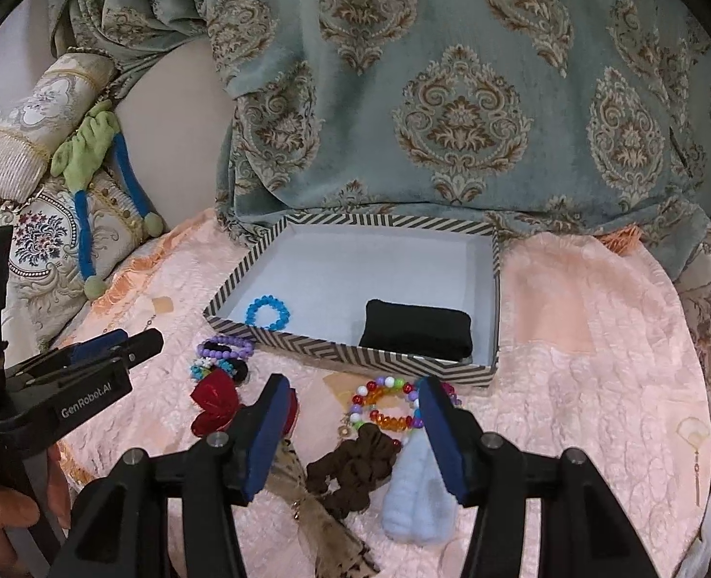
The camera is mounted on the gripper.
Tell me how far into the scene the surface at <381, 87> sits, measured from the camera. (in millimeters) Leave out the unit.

396

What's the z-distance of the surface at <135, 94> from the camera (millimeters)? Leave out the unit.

540

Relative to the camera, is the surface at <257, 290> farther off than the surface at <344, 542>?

Yep.

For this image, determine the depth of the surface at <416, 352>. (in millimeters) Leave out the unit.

268

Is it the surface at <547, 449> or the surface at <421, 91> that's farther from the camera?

surface at <421, 91>

